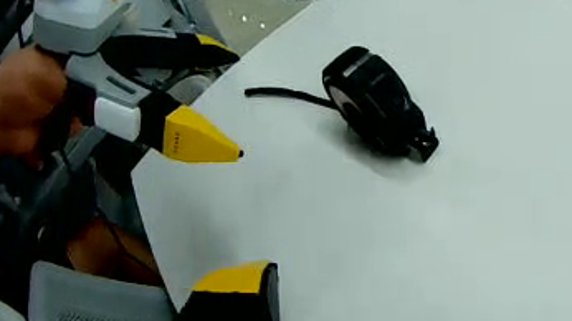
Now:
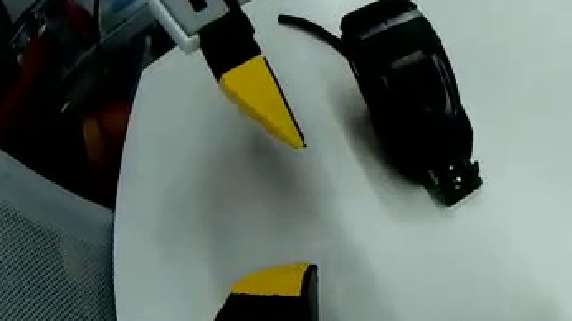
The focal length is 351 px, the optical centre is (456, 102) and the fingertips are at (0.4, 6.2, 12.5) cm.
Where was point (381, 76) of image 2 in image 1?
[365, 94]
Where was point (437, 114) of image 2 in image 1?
[399, 111]
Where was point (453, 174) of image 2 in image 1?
[420, 141]
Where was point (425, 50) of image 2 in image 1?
[385, 71]
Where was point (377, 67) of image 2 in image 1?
[361, 89]
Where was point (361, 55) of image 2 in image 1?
[347, 87]
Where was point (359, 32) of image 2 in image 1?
[341, 73]
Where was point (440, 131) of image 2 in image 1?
[403, 120]
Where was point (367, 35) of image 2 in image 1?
[347, 74]
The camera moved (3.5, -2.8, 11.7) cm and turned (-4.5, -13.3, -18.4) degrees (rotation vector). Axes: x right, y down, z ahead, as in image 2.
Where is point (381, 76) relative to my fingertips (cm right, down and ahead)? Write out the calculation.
In image 1: (365, 94)
Lens distortion: small
Corrected for the turn = (365, 94) rotated by (4.5, 13.3, 18.4) degrees = (458, 52)
Parallax in x = 458 − 381 = 77 px
Pixels from centre = 458 − 456 = 2 px
Depth = (focal length × move right − pixels from centre × move ahead) / parallax = (351 × 3.5 − 2 × 11.7) / 77 = (1228.5 − 23.4) / 77 = 1205.1 / 77 = 15.7 cm
Right of the camera = (x − centre x) × depth / focal length = (381 − 456) × 15.7 / 351 = -3.4 cm
Down from the camera = (y − centre y) × depth / focal length = (76 − 102) × 15.7 / 351 = -1.2 cm
Offset = (right, down, depth) − fingertips = (-3.4, -1.2, 15.7) − (0.4, 6.2, 12.5) = (-3.8, -7.4, 3.2) cm
Would the fingertips close on that exact spot? no
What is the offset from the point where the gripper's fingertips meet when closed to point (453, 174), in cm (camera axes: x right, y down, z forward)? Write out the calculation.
In image 1: (420, 141)
Lens distortion: small
Corrected for the turn = (420, 141) rotated by (4.5, 13.3, 18.4) degrees = (494, 113)
Parallax in y = 113 − 174 = -61 px
Pixels from centre = 113 − 102 = 11 px
Depth = (focal length × move down − pixels from centre × move ahead) / parallax = (351 × (-2.8) − 11 × 11.7) / (-61) = (-982.8 − 128.7) / (-61) = -1111.5 / (-61) = 18.2 cm
Right of the camera = (x − centre x) × depth / focal length = (453 − 456) × 18.2 / 351 = -0.2 cm
Down from the camera = (y − centre y) × depth / focal length = (174 − 102) × 18.2 / 351 = 3.7 cm
Offset = (right, down, depth) − fingertips = (-0.2, 3.7, 18.2) − (0.4, 6.2, 12.5) = (-0.6, -2.5, 5.7) cm
Would the fingertips close on that exact spot? no
